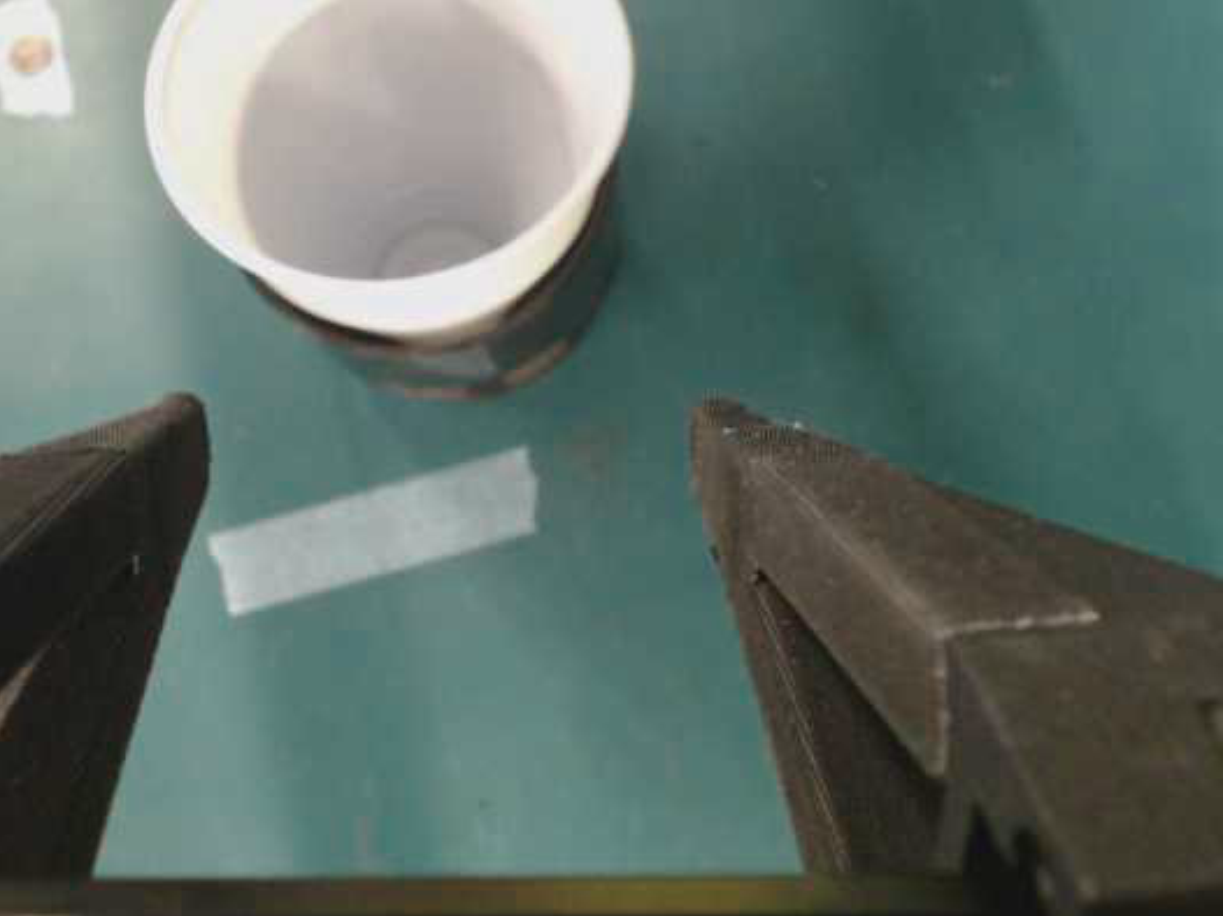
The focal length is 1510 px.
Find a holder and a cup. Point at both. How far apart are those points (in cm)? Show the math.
Holder: pixel (480, 342), depth ≈ 26.3 cm
Cup: pixel (398, 89), depth ≈ 28.9 cm
Offset across the image ≈ 5.2 cm
Depth offset = 28.9 - 26.3 = 2.6 cm
Straight-line distance = sqrt(offset across the image^2 + depth offset^2) = sqrt(5.2^2 + 2.6^2) = 5.8 cm
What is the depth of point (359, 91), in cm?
28.6
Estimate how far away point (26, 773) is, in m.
0.12
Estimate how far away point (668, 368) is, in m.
0.32
